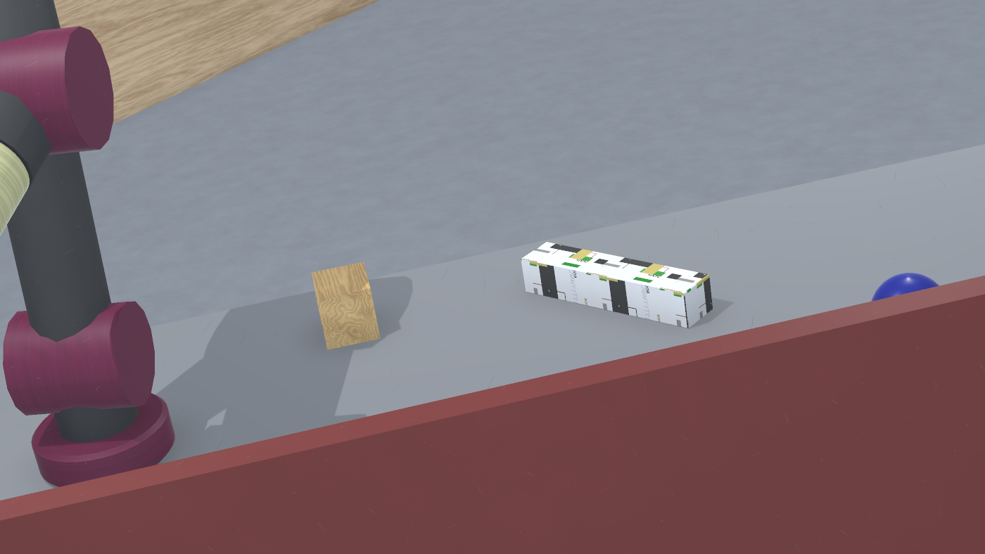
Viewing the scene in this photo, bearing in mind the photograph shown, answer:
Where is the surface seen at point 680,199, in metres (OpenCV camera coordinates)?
(0.404, -0.168, 3.591)

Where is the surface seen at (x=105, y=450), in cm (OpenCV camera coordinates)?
(-33.0, 14.8, 141.9)

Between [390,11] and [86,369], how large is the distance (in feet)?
13.00

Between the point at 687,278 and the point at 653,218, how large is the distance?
23.6cm

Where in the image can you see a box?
[618,284]

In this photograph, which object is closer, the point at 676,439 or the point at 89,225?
the point at 676,439

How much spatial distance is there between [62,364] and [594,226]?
2219 mm

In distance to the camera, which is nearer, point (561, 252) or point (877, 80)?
point (561, 252)

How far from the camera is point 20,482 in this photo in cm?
146.2

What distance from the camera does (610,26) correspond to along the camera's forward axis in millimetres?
4774

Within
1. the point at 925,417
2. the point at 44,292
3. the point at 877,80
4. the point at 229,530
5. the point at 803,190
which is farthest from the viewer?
the point at 877,80

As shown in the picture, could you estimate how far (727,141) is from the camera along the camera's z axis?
3.85 metres

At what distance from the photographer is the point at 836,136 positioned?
12.397ft

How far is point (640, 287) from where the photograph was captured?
5.091 ft

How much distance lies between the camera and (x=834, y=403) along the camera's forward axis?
0.90 m

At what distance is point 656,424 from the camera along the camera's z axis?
0.88 metres

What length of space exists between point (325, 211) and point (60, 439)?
2399mm

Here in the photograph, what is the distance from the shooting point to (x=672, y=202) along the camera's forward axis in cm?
358.4
